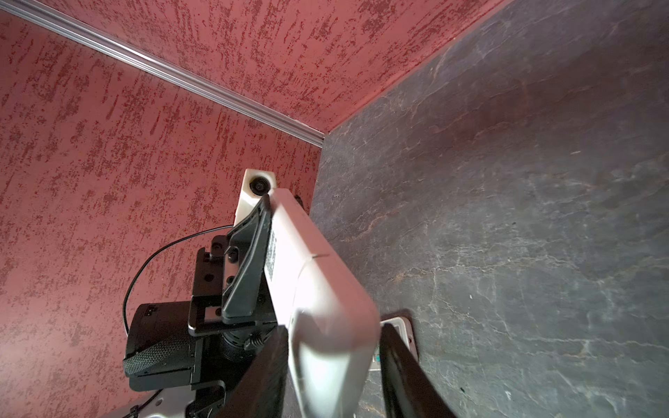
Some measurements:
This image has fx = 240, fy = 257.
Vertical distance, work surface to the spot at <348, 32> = 12.8 centimeters
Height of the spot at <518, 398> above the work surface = 0.0 centimeters
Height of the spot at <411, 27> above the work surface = 5.0 centimeters
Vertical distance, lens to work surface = 27.3 centimeters
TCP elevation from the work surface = 21.9 centimeters
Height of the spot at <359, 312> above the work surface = 22.4 centimeters
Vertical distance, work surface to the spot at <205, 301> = 25.7 centimeters
